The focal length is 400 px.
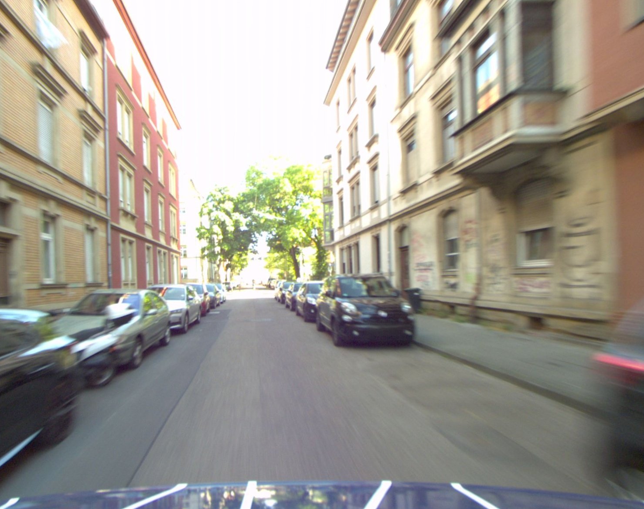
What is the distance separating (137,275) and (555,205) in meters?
17.3

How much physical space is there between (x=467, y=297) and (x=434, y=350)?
373cm

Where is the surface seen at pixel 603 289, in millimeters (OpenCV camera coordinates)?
(4697, 638, 7780)

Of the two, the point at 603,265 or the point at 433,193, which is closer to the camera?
the point at 603,265

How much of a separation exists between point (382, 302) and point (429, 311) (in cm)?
571

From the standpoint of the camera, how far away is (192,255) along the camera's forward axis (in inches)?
2191

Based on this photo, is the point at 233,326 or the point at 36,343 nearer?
the point at 36,343

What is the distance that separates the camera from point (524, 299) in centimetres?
973

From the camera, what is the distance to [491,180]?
10.3 m

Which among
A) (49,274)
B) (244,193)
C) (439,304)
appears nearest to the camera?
(49,274)

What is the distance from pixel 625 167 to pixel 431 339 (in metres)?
4.96

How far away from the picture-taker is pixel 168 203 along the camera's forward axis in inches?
1064

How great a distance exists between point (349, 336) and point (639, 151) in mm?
5548

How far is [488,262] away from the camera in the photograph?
36.6 feet

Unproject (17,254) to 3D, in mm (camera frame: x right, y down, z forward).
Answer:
(-7660, -51, 8813)

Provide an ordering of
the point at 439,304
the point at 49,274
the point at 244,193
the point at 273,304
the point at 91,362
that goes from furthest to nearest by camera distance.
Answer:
the point at 244,193
the point at 273,304
the point at 439,304
the point at 49,274
the point at 91,362

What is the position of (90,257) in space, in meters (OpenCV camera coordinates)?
(-8.74, 0.07, 13.64)

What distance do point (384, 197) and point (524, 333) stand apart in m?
10.6

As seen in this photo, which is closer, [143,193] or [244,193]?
[143,193]

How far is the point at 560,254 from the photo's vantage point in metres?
8.67

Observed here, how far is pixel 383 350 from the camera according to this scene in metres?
9.30

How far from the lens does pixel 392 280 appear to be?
18.2 m

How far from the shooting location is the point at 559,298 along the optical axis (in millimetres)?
8686
